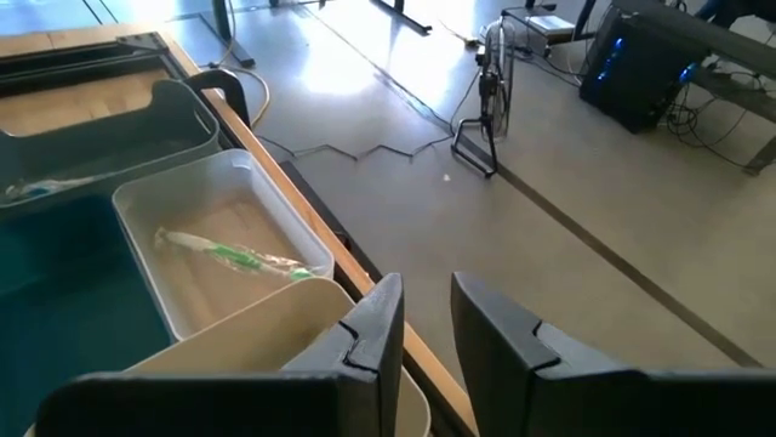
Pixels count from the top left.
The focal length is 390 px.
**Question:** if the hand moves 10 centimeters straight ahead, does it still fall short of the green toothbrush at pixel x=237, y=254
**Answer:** Yes.

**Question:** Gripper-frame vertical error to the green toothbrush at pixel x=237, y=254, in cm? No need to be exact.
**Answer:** Move the gripper 10 centimeters down.

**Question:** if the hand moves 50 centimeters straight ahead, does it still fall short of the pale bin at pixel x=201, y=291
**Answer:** No.

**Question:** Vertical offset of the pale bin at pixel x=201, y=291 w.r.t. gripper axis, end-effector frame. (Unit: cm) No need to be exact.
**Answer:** Offset is 13 centimeters down.

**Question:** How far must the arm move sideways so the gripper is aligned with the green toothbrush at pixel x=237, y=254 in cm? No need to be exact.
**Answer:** About 16 centimeters to the left, I think.

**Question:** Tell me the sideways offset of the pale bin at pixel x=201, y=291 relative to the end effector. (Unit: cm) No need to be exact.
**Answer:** That's 19 centimeters to the left.

